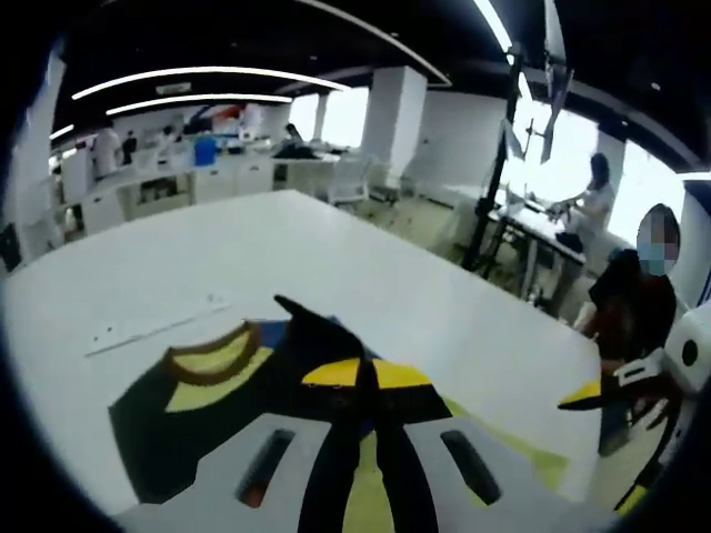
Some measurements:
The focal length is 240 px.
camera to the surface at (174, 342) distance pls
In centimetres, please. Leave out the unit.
22.4
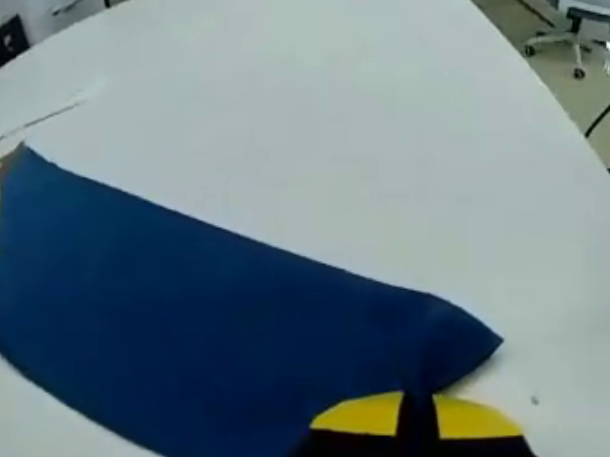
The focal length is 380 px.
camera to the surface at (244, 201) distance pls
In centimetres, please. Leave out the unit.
19.3
